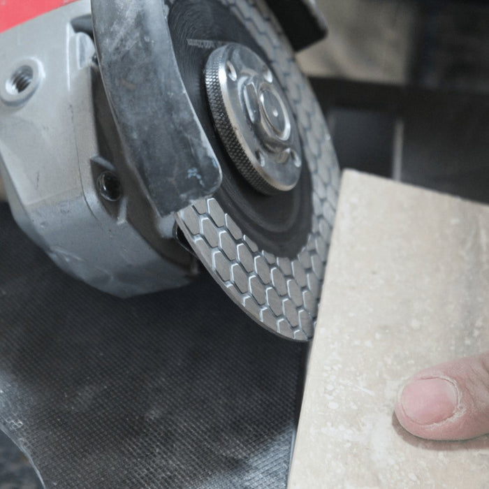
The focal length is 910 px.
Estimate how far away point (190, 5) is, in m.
0.242
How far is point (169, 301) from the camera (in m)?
0.279
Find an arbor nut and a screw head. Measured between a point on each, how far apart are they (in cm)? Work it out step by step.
Arbor nut: pixel (253, 119), depth ≈ 24.6 cm
Screw head: pixel (109, 186), depth ≈ 24.0 cm
Difference across the image ≈ 4.2 cm
Depth difference = 24.6 - 24.0 = 0.6 cm
Straight-line distance = √(difference across the image² + depth difference²) = √(4.2² + 0.6²) = 4.2 cm
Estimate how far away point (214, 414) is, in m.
0.252
